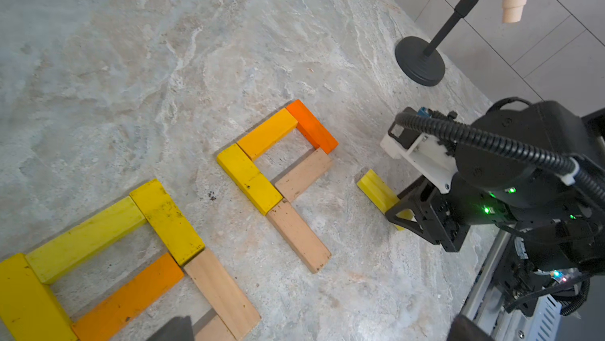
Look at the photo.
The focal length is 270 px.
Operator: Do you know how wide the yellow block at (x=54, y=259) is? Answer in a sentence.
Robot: It measures about 0.032 meters.
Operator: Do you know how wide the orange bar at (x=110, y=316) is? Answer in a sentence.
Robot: It measures about 0.028 meters.
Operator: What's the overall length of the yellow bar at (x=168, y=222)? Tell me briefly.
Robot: About 0.089 meters.
